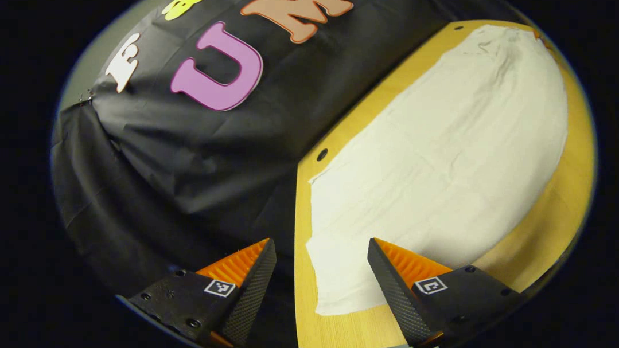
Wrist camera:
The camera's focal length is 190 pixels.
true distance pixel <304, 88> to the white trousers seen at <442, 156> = 17.8 in.
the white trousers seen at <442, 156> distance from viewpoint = 7.9 in.
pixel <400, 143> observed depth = 11.7 in.
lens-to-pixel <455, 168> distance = 6.8 in.
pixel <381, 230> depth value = 8.9 in.
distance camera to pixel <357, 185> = 13.3 in.
